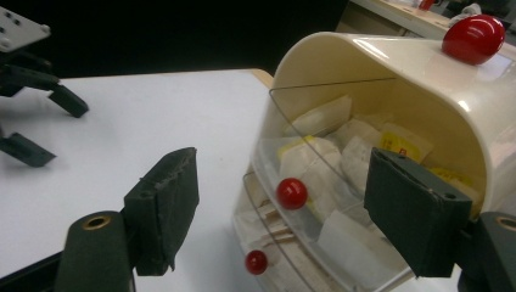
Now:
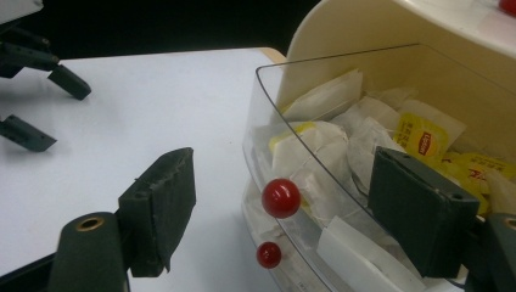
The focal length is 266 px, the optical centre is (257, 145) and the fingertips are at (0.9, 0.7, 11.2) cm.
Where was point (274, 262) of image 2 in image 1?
[261, 268]
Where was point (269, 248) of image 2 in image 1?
[257, 256]
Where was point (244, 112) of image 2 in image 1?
[234, 131]
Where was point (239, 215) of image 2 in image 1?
[228, 227]
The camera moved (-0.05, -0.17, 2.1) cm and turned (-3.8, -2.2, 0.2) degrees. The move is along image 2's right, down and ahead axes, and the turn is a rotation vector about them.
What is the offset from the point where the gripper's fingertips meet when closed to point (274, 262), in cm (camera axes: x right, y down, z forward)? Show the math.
In image 1: (261, 268)
Lens distortion: small, but there's too little parallax to triangulate reliably
Estimated depth ≈ 17.6 cm
Right of the camera = (x - centre x) × depth / focal length = (274 - 257) × 17.6 / 266 = 1.1 cm
Down from the camera = (y - centre y) × depth / focal length = (262 - 145) × 17.6 / 266 = 7.7 cm
Offset = (right, down, depth) - fingertips = (1.1, 7.7, 17.6) - (0.9, 0.7, 11.2) = (0.2, 7.0, 6.4) cm
If I closed now, would that point be between the fingertips? no
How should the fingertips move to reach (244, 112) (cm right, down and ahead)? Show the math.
In image 1: (234, 131)
Lens distortion: small
With the camera's turn undone = (234, 131) rotated by (3.8, 2.2, -0.2) degrees = (244, 113)
Parallax in y = 113 - 112 = 1 px, too small to triangulate
Estimated depth ≈ 37.5 cm
Right of the camera = (x - centre x) × depth / focal length = (244 - 257) × 37.5 / 266 = -1.8 cm
Down from the camera = (y - centre y) × depth / focal length = (112 - 145) × 37.5 / 266 = -4.7 cm
Offset = (right, down, depth) - fingertips = (-1.8, -4.7, 37.5) - (0.9, 0.7, 11.2) = (-2.7, -5.4, 26.3) cm
If I closed now, would that point be between the fingertips? no
